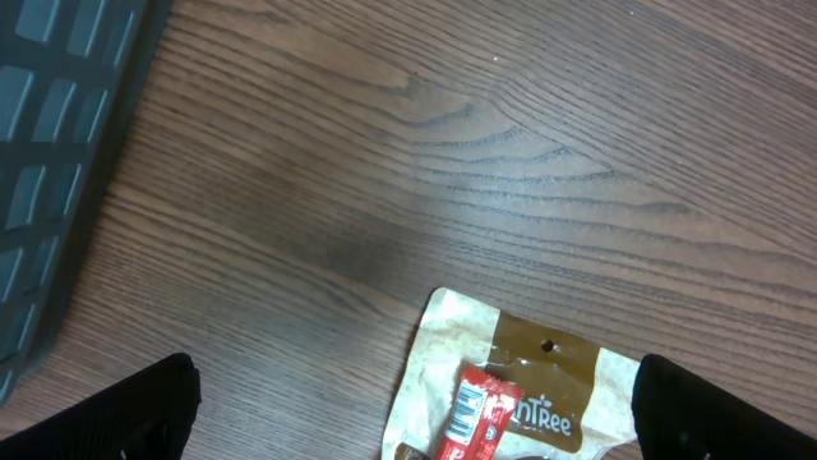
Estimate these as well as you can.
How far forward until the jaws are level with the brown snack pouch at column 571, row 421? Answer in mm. 103 millimetres.
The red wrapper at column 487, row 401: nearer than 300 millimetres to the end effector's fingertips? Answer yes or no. Yes.
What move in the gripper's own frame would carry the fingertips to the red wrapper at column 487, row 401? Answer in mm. Right 43 millimetres; down 114 millimetres; forward 94 millimetres.
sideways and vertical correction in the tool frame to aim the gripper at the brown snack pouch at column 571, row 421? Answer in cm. Right 9.8 centimetres; down 14.0 centimetres.
